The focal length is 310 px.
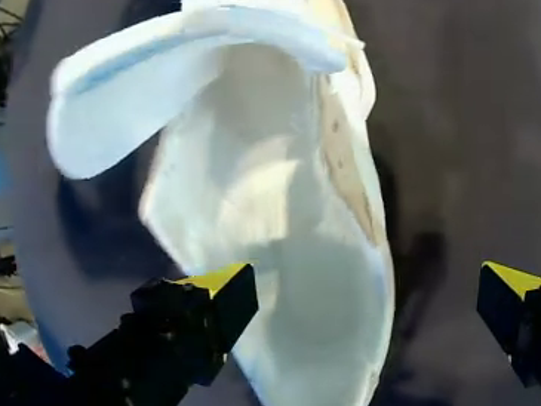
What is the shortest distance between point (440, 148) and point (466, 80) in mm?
55

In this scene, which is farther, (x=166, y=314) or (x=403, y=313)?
(x=403, y=313)

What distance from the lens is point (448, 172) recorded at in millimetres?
186

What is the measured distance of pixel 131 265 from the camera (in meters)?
0.258

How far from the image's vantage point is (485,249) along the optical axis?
18.6 centimetres

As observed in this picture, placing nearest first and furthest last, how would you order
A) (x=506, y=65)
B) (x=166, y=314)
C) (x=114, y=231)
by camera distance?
(x=166, y=314), (x=506, y=65), (x=114, y=231)

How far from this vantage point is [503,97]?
16.8 centimetres

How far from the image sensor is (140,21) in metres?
0.233

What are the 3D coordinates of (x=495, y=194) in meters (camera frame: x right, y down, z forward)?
(0.157, -0.001, 0.179)

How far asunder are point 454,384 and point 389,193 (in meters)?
0.183

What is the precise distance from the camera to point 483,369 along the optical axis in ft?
0.644

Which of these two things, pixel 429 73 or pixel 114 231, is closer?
pixel 429 73

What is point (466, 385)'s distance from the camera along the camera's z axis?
20.2 cm

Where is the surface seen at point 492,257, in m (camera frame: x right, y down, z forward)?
(0.158, 0.047, 0.185)

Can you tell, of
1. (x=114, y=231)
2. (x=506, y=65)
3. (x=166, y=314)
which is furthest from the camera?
(x=114, y=231)

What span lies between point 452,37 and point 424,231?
0.475 feet

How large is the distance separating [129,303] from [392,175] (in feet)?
0.840

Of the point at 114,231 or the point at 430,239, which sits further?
the point at 114,231

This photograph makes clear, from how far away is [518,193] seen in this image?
0.571ft

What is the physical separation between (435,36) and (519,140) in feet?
0.333

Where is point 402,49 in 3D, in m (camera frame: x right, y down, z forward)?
(0.088, -0.107, 0.183)

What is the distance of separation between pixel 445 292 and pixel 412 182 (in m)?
0.088

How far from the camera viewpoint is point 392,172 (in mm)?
196
